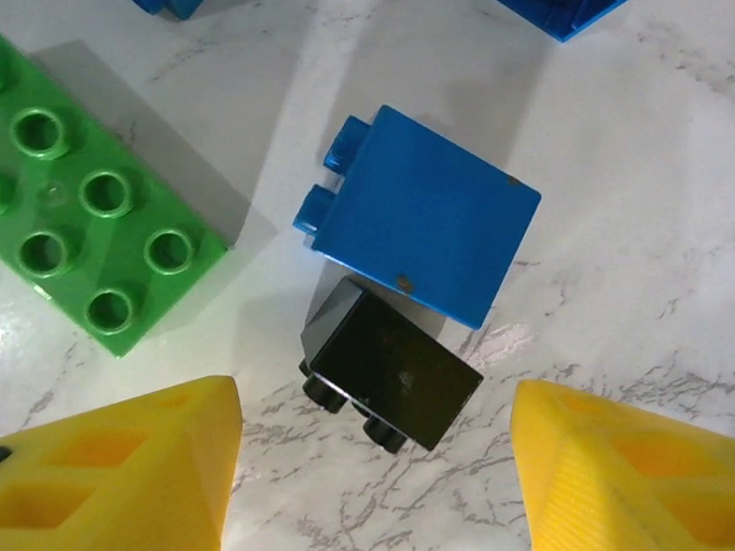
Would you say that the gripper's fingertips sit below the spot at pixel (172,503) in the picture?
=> No.
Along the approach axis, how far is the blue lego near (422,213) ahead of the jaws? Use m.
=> About 0.019m along the axis.
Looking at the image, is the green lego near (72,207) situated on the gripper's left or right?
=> Left, no doubt.
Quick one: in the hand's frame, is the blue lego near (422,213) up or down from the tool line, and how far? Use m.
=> It's 0.032m up.
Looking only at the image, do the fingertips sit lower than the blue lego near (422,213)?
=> Yes.
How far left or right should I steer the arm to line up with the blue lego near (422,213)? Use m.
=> Estimate: 0.009m to the right.
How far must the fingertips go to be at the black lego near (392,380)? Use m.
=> roughly 0.007m
